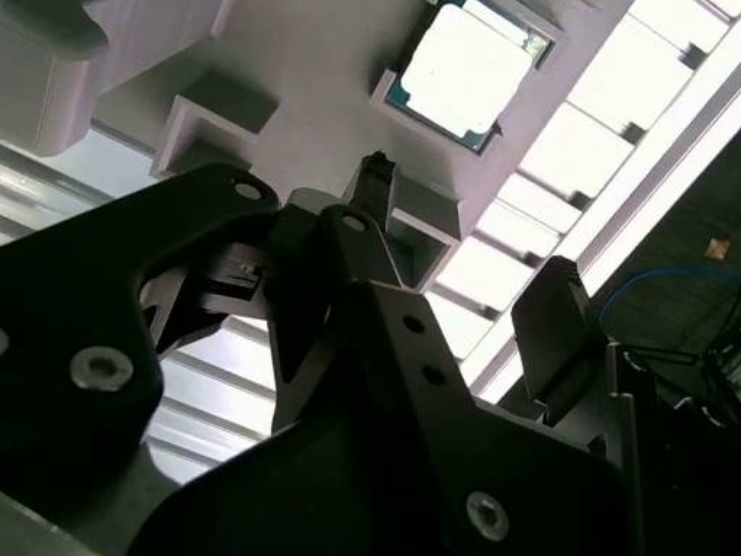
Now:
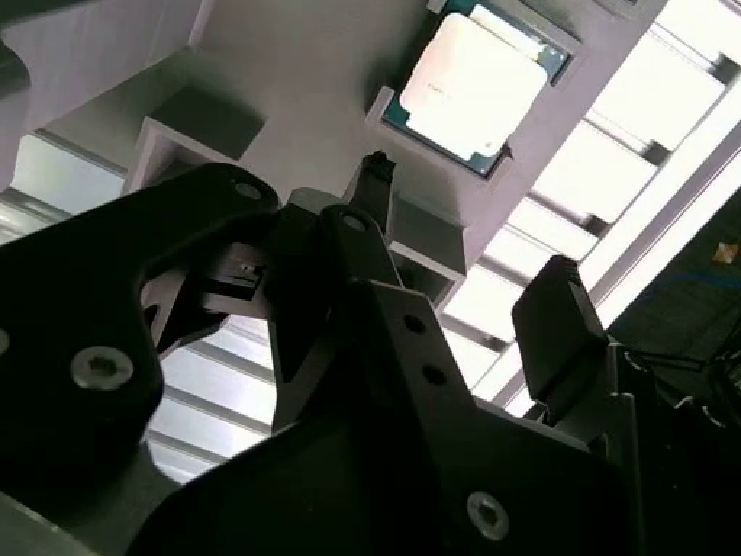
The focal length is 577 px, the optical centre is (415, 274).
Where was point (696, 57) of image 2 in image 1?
[668, 45]
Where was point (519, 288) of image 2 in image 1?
[510, 261]
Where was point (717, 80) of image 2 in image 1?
[686, 66]
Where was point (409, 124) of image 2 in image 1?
[409, 104]
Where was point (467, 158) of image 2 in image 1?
[461, 136]
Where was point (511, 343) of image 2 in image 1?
[504, 315]
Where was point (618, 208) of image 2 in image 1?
[599, 184]
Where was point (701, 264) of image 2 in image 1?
[693, 260]
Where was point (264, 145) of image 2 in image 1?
[279, 124]
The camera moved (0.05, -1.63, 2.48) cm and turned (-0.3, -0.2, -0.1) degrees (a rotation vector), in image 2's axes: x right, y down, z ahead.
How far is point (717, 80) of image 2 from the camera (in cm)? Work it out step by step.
In image 1: (686, 66)
Lens distortion: small
Without the rotation = (686, 66) rotated by (0.3, 0.2, 0.1) degrees = (689, 63)
Disparity in x = 689 - 717 = -28 px
Pixels from centre = 689 - 415 = 274 px
Depth = (focal length * move right - pixels from centre * move ahead) / disparity = (577 * 0.05 - 274 * 2.48) / (-28) = (28.85 - 679.52) / (-28) = -650.67 / (-28) = 23.2 cm
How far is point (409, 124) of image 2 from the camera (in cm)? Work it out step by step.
In image 1: (409, 104)
Lens distortion: small
Without the rotation = (409, 104) rotated by (0.3, 0.2, 0.1) degrees = (411, 101)
Disparity in y = 101 - 124 = -23 px
Pixels from centre = 101 - 274 = -173 px
Depth = (focal length * move down - pixels from centre * move ahead) / disparity = (577 * (-1.63) - (-173) * 2.48) / (-23) = (-940.51 - (-429.04)) / (-23) = -511.47 / (-23) = 22.2 cm
